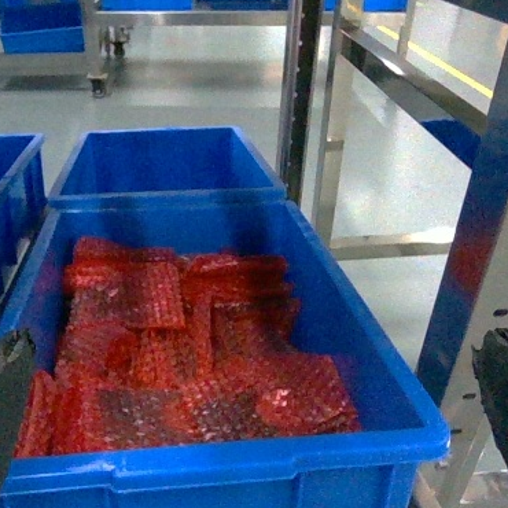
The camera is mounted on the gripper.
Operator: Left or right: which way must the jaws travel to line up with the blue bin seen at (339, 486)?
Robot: right
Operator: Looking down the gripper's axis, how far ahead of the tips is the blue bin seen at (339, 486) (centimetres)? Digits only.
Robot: 16
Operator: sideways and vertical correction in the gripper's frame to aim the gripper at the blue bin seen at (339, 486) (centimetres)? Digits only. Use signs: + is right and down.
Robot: (9, 29)
